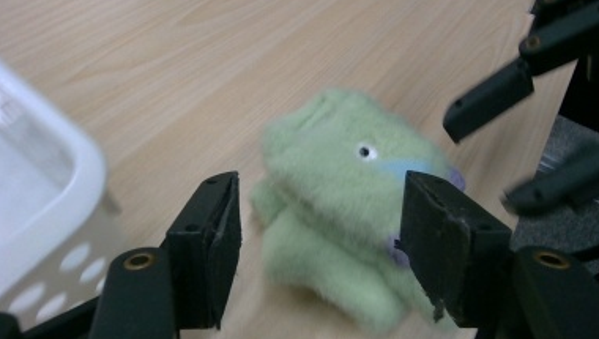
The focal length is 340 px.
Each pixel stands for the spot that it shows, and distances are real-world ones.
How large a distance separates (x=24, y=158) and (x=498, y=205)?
0.257m

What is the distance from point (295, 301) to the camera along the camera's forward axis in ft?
0.505

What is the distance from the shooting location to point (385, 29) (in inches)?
10.86

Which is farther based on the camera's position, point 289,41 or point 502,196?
point 289,41

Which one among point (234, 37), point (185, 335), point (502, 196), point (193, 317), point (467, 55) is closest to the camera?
point (193, 317)

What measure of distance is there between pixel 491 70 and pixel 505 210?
0.125 metres

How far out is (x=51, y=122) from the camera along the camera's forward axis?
0.090m

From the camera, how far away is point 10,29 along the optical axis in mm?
222

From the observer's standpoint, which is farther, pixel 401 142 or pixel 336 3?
pixel 336 3

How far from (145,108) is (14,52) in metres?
0.095

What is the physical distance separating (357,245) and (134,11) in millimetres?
234

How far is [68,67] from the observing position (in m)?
0.211

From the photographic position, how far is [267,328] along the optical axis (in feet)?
0.481

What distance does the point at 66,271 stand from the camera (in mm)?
101

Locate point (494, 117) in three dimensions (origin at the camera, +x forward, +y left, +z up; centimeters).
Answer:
(15.6, -8.8, 2.4)

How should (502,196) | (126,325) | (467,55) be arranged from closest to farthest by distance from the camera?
(126,325)
(502,196)
(467,55)

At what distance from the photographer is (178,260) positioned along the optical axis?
6.9cm

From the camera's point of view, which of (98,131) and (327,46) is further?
(327,46)

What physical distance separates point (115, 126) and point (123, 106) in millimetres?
16

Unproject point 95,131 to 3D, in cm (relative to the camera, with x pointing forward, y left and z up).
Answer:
(18.8, 11.4, 2.1)

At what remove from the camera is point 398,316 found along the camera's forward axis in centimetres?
13.9

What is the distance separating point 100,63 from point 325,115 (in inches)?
6.24

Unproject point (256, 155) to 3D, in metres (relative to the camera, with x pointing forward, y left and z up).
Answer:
(0.194, 0.025, 0.008)
